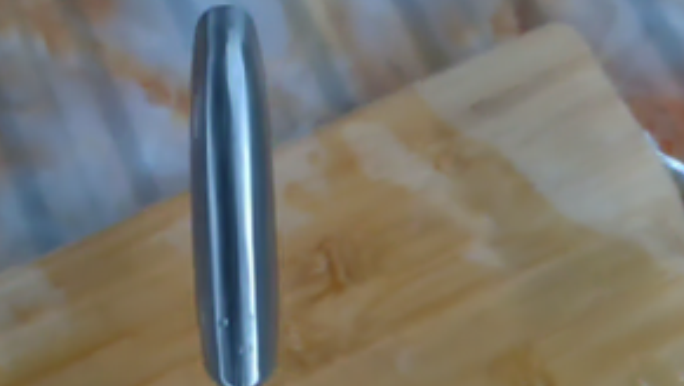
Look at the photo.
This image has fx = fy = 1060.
the spot at pixel (302,55) camera distance (metres): 0.41
depth to the spot at pixel (389,382) (metres): 0.35
the spot at pixel (318,295) → the spot at pixel (121,189) length (metres): 0.09
the spot at pixel (614,88) camera distance (metres): 0.39
the spot at pixel (97,177) range from camera (metres): 0.39
